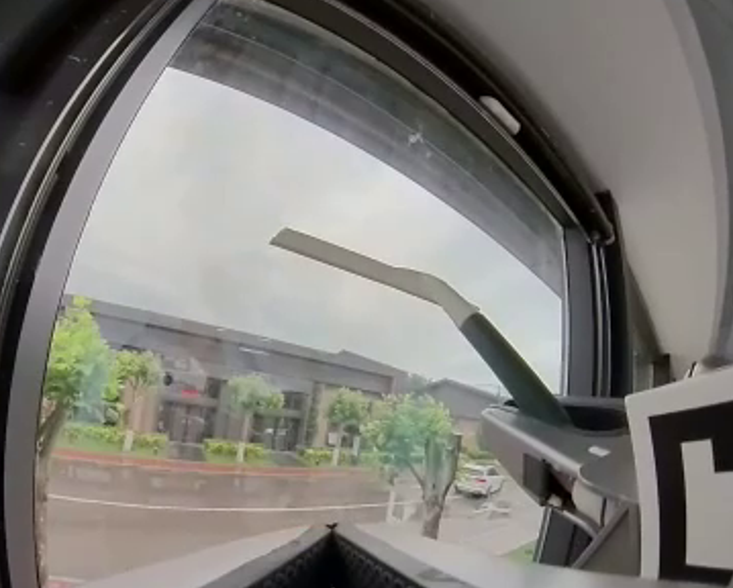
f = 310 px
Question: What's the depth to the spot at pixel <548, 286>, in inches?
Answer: 23.9 inches.

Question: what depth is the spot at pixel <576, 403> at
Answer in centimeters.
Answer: 16.3 centimeters.

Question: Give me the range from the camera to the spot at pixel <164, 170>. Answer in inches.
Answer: 9.4 inches.

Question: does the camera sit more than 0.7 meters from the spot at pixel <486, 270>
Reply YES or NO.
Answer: NO.

